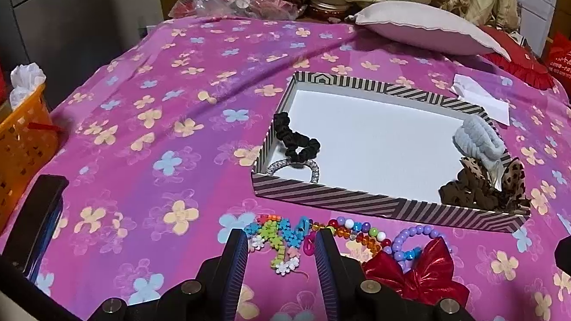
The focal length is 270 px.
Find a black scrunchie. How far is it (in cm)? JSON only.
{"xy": [293, 140], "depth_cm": 30.2}
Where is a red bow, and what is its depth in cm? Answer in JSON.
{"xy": [428, 282], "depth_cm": 18.8}
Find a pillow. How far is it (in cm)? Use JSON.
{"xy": [413, 24], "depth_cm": 48.6}
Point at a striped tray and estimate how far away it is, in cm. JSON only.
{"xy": [266, 186], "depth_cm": 26.9}
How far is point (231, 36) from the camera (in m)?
0.639
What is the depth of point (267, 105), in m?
0.407
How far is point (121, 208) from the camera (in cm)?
27.4
